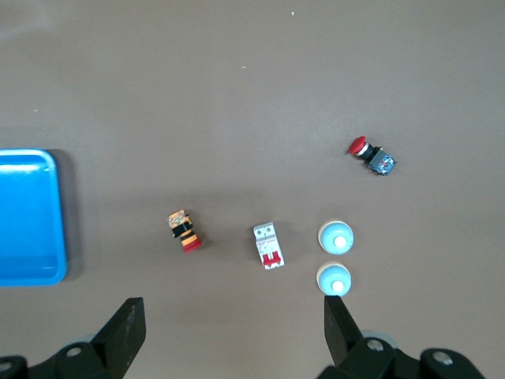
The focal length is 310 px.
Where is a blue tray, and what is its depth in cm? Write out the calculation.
Pixel: (28, 217)
Edge pixels: (33, 149), (33, 285)
Apparent size = 285 - 149 = 136 px
Real size ≈ 26.4 cm
Distance = focal length · real size / apparent size = 310 · 26.4 / 136 = 60.2 cm
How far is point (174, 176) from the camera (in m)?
0.58
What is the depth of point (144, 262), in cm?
60.4
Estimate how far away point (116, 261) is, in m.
0.61
